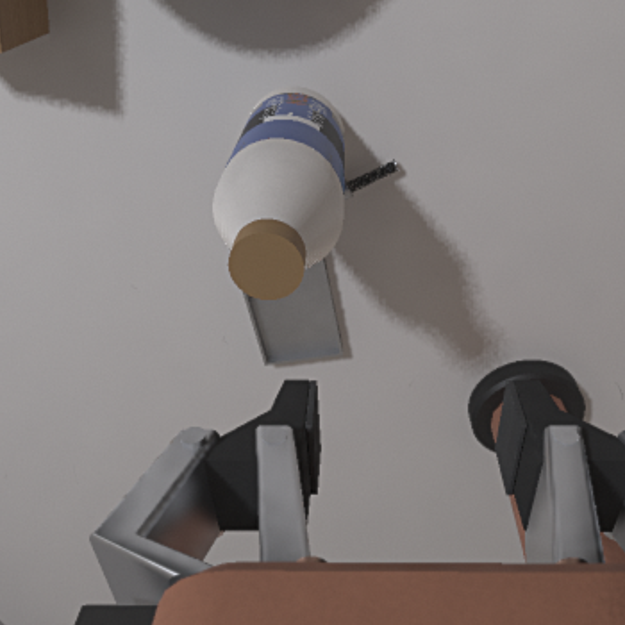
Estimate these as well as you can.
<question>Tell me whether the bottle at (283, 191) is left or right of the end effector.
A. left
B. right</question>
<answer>A</answer>
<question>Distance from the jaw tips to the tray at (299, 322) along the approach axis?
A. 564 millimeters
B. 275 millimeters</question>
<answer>B</answer>
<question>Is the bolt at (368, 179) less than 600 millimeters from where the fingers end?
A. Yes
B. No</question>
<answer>A</answer>
